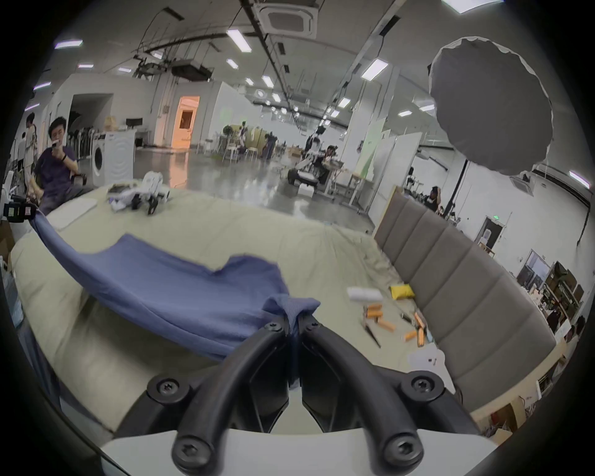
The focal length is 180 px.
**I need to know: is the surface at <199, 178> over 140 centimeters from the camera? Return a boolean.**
true

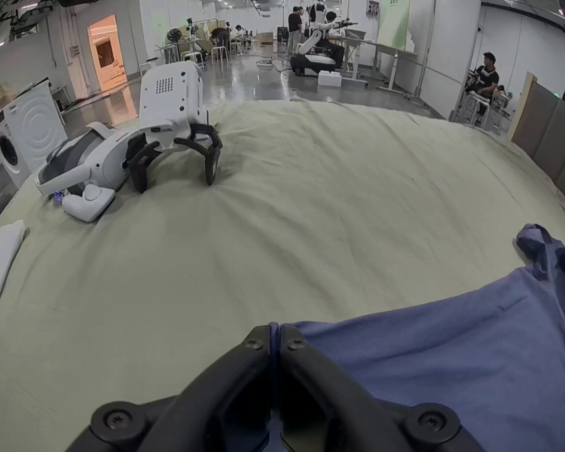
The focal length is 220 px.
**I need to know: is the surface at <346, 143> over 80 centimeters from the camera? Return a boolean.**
false

